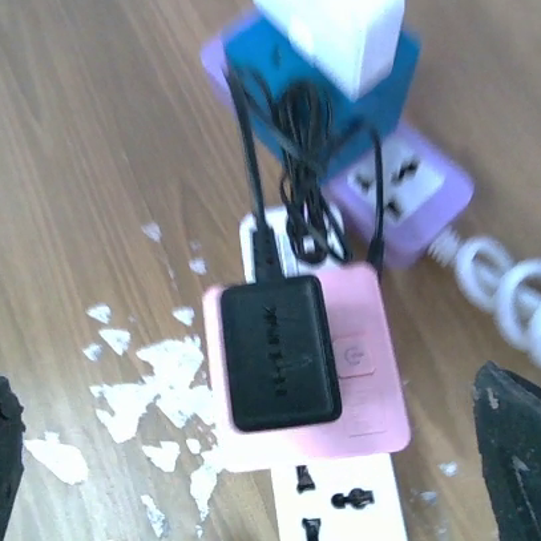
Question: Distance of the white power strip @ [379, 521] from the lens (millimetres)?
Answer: 201 millimeters

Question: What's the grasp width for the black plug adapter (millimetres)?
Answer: 25 millimeters

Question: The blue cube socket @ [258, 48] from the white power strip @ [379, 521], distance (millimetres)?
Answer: 192 millimeters

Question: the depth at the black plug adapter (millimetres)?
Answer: 121 millimeters

